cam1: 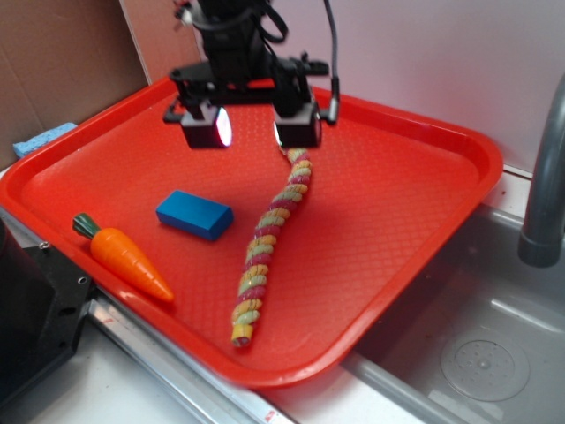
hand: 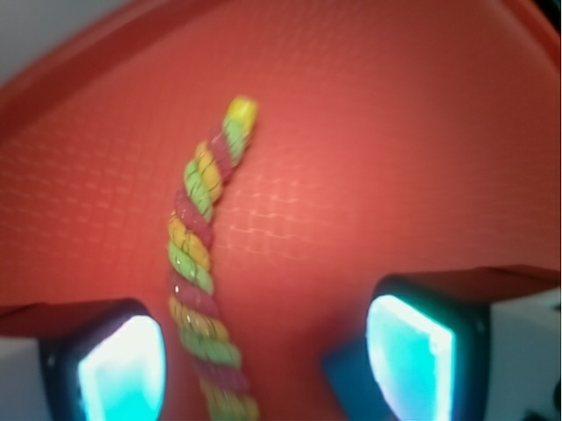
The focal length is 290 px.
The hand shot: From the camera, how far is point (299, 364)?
Approx. 119mm.

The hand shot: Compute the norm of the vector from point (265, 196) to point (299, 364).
Approx. 74mm.

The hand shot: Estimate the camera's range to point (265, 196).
Approx. 132mm.

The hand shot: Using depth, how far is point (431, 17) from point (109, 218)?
Approx. 202mm.

